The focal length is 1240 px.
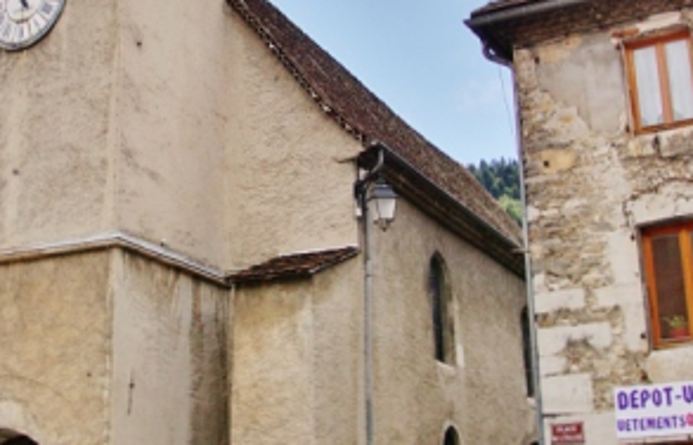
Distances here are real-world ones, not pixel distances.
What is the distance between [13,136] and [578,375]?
28.4ft

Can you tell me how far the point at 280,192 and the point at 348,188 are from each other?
120 centimetres

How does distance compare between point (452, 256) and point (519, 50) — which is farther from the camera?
point (452, 256)

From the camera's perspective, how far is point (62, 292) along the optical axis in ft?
53.5

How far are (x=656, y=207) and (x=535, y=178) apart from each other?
1.42 m

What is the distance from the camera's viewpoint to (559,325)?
1415 centimetres

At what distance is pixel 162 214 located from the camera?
17.3m

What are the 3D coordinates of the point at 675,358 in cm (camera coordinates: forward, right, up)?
(1353, 345, -141)

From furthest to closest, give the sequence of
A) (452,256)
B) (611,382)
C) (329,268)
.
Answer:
(452,256) > (329,268) > (611,382)

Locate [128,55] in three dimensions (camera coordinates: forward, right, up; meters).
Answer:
(17.16, -3.07, 2.34)

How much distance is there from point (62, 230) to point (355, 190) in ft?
13.9

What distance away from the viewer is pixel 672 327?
13.7 metres

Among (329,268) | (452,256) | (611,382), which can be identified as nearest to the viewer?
(611,382)

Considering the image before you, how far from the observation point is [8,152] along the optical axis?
17457mm

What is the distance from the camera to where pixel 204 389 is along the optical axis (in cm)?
1748

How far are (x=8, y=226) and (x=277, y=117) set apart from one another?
175 inches

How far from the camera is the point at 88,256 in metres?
16.3

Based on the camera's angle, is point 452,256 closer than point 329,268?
No

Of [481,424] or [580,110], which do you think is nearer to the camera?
[580,110]

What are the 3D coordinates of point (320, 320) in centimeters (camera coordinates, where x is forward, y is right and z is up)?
(1635, -35, -127)

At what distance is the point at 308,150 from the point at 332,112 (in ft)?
2.27

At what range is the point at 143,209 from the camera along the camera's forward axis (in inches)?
664

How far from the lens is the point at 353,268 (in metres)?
17.6
